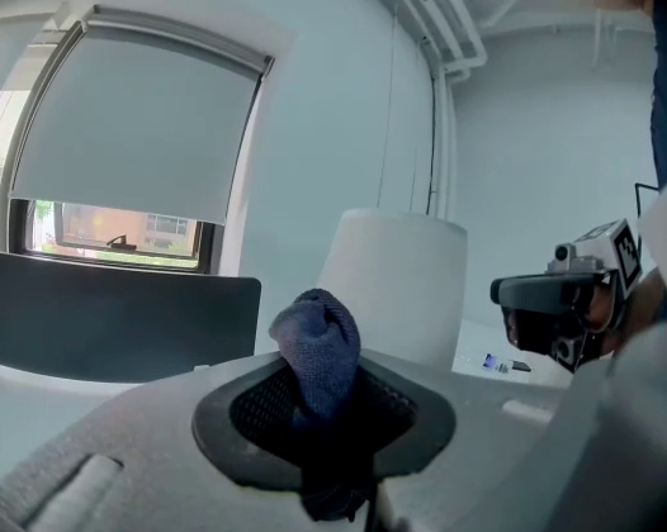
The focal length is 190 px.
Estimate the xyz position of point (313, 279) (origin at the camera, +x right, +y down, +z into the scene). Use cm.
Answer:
(-6.3, 4.3, 60.5)

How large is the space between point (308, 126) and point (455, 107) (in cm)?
149.0

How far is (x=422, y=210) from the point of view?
1055mm

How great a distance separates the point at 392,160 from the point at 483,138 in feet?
3.049

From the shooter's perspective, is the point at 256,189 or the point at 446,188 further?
the point at 446,188

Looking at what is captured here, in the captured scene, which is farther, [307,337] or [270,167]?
[270,167]

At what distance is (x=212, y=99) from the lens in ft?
1.346

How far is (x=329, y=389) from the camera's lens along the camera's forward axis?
8.5cm

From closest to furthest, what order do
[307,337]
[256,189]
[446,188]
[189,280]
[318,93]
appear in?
[307,337], [189,280], [256,189], [318,93], [446,188]

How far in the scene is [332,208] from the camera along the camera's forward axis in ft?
1.983

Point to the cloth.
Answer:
(318, 342)

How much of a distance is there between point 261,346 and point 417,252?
52.6cm

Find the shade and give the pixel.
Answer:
[398, 279]

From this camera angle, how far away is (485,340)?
0.796 m

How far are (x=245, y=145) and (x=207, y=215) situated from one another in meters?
0.250

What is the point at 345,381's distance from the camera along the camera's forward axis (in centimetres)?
8.7

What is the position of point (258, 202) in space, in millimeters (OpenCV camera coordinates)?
(-184, -156, 432)

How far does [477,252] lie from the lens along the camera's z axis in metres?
1.080

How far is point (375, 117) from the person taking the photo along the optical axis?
2.197 feet
